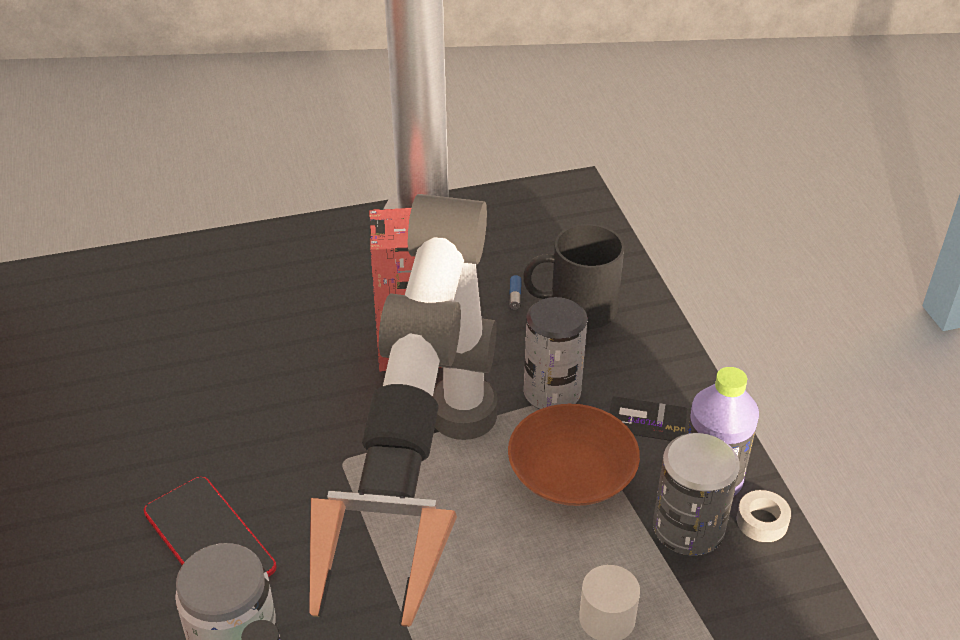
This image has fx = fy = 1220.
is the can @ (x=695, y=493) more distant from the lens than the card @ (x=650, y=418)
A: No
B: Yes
A: No

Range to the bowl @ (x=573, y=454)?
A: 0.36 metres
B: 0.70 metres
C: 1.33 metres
C: 1.33 metres

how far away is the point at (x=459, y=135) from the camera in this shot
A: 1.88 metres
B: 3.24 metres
B: 3.24 metres

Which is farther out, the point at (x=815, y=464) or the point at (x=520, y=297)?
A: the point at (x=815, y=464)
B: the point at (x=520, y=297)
A: the point at (x=815, y=464)

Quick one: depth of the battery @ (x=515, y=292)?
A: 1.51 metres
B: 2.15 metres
A: 1.51 metres

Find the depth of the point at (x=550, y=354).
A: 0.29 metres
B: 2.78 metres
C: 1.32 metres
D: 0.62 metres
C: 1.32 metres

